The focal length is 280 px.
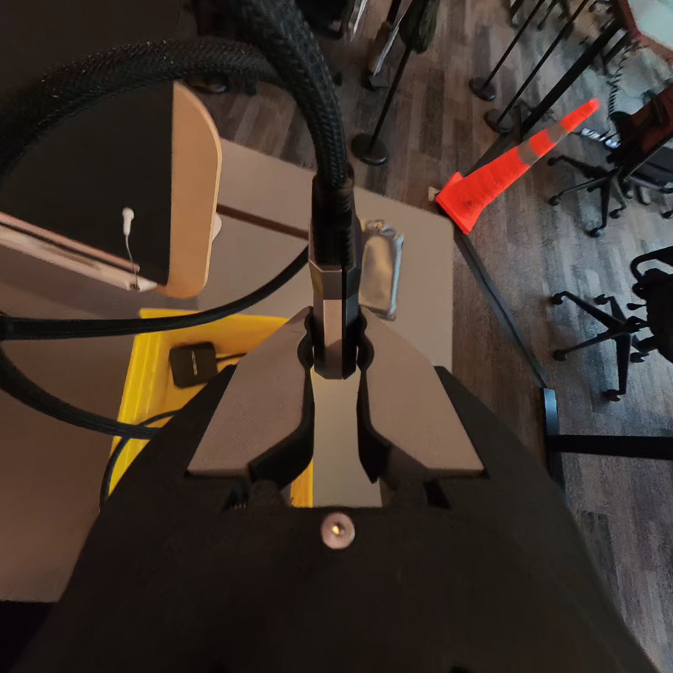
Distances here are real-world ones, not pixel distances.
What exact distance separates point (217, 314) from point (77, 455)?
368 millimetres

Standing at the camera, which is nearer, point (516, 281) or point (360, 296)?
point (360, 296)

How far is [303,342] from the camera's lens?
0.11m

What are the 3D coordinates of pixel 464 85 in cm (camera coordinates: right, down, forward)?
(103.1, -202.9, 227.7)

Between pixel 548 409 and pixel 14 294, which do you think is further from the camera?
pixel 548 409

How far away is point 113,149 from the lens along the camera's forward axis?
28.2cm

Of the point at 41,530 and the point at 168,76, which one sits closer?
the point at 168,76

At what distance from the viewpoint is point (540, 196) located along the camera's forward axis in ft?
6.80

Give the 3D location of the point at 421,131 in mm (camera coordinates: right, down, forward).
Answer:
(589, -1418, 1957)

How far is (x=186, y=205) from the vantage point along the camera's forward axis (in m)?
0.31

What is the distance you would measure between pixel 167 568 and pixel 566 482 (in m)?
1.94

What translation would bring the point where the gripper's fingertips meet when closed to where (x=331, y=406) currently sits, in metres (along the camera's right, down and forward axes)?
(-0.007, 0.131, 0.317)

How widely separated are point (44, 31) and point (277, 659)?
1.407ft

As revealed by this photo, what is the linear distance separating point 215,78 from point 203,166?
73.66 inches

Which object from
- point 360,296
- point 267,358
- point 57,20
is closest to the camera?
point 267,358

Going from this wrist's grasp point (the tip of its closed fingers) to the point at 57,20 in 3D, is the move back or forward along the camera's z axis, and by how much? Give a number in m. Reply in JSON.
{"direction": "forward", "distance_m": 0.079}

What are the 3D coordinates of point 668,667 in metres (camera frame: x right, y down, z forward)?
(1.494, 1.489, 1.269)

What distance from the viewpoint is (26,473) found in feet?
1.14

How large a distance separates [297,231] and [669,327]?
1.69 metres

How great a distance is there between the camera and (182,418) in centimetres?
7.5

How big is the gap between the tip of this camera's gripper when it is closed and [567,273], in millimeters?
2358

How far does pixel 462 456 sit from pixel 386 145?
218.2 centimetres

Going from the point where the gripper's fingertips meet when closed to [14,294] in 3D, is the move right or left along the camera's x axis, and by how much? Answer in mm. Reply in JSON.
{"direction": "left", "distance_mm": 456}

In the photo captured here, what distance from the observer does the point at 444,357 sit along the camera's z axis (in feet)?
1.82

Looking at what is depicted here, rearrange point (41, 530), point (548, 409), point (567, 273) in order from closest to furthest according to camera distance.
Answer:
point (41, 530) < point (548, 409) < point (567, 273)

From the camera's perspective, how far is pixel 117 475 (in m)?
0.31

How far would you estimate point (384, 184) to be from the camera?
171.9cm
